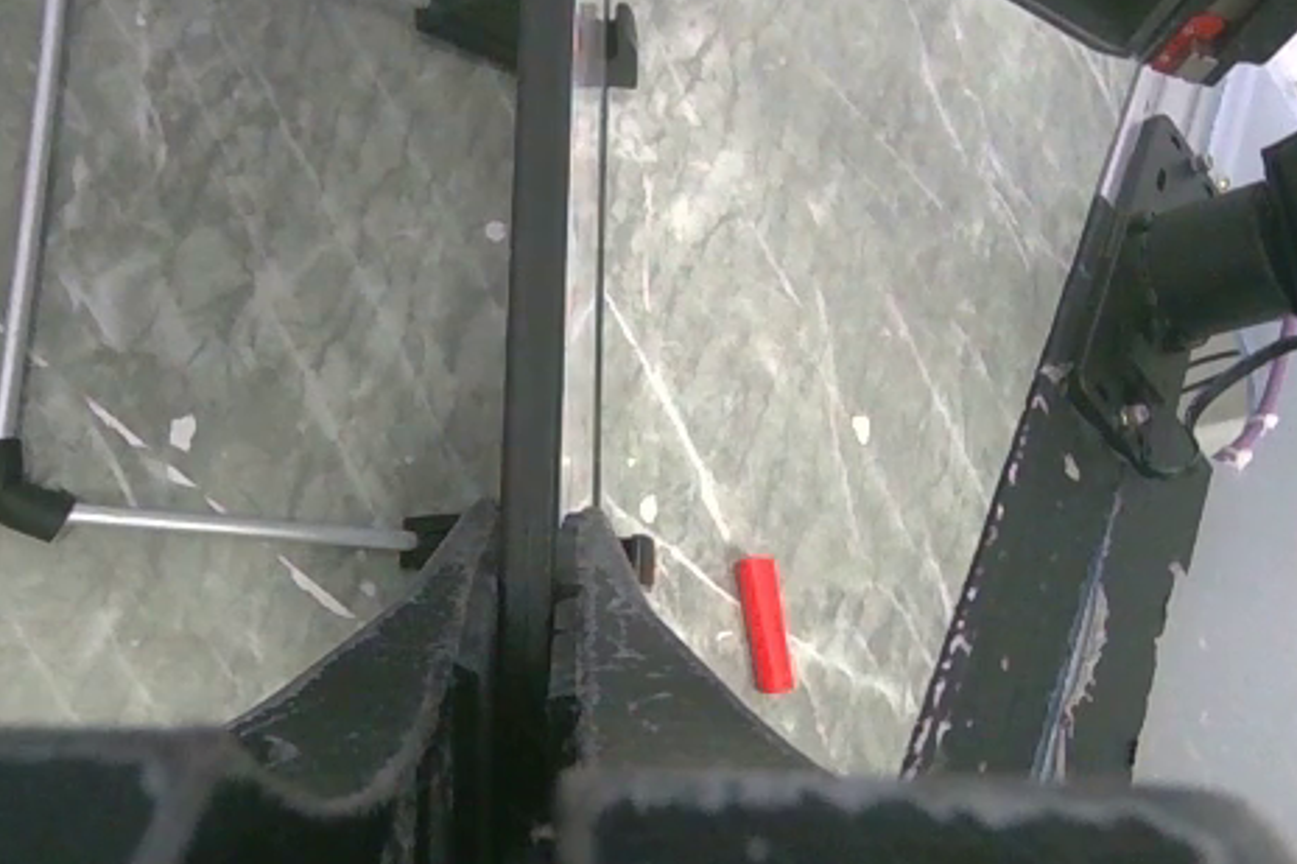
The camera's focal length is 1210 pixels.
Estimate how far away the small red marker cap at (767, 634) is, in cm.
37.1
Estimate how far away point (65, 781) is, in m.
0.034
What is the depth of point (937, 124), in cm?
50.5
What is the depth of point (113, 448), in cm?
27.3
